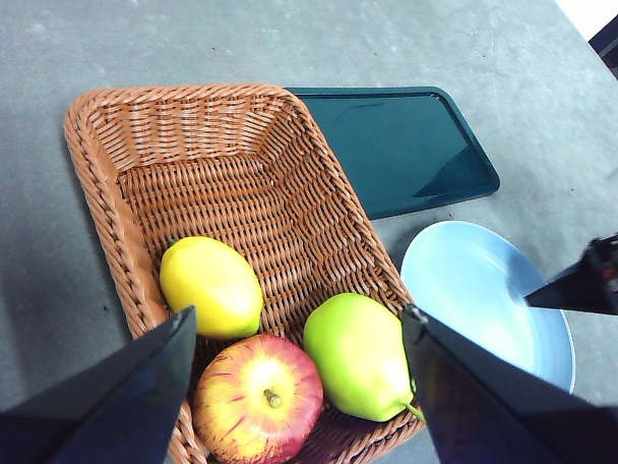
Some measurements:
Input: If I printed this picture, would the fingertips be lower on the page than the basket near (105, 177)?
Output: yes
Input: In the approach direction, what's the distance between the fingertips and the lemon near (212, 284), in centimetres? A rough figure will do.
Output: around 16 centimetres
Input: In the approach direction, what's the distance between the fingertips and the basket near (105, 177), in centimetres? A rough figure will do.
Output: around 18 centimetres
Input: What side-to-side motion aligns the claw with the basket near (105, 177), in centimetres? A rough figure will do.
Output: 13 centimetres left
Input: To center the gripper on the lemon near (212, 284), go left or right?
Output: left
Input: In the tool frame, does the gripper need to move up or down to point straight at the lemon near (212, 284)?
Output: down
